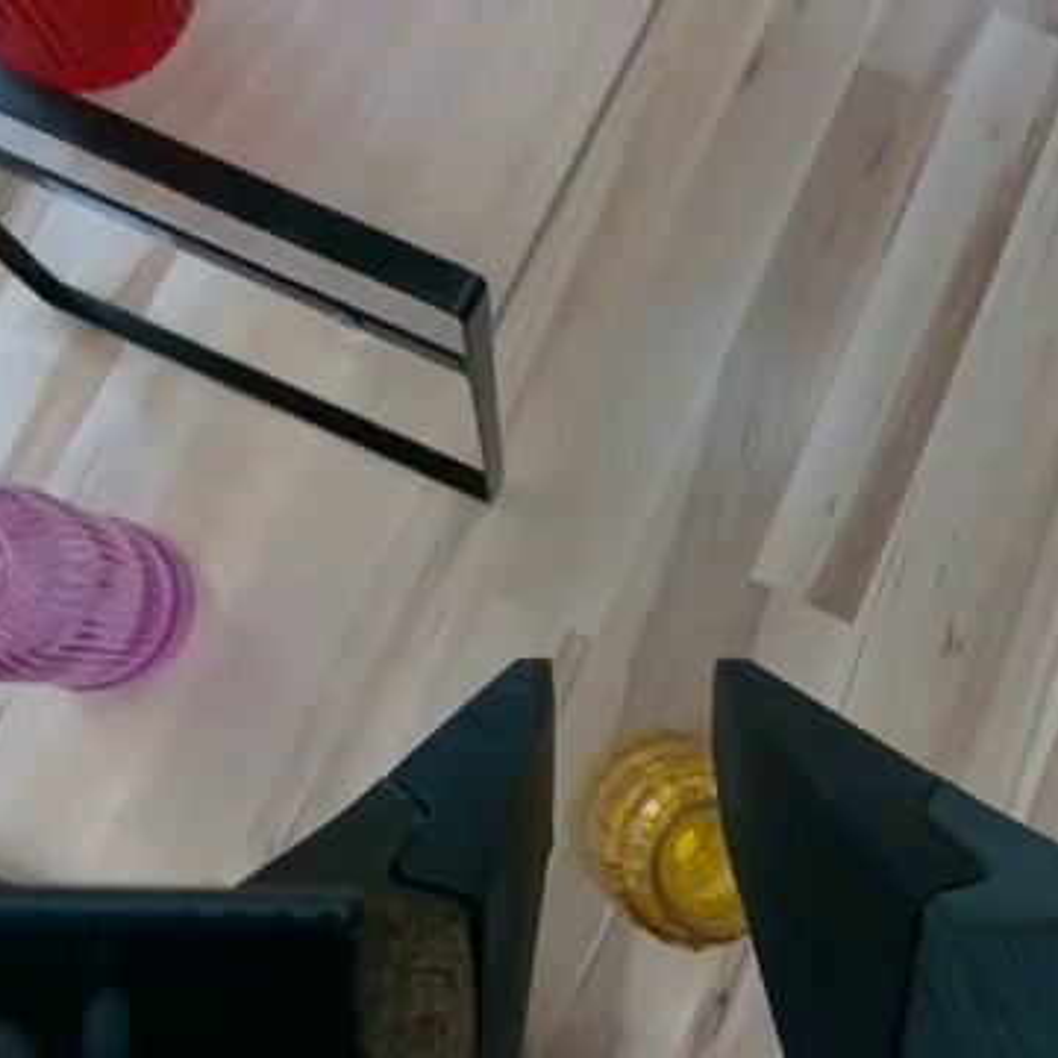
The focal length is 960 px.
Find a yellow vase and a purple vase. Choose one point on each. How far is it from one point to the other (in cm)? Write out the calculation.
Yellow vase: pixel (653, 818), depth ≈ 26.8 cm
Purple vase: pixel (33, 592), depth ≈ 27.9 cm
Offset across the image ≈ 19.2 cm
Depth offset = 27.9 - 26.8 = 1.1 cm
Total distance = √(offset across the image² + depth offset²) = √(19.2² + 1.1²) = 19.2 cm
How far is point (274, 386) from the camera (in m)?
0.38
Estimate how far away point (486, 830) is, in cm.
6.6
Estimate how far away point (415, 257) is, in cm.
20.3
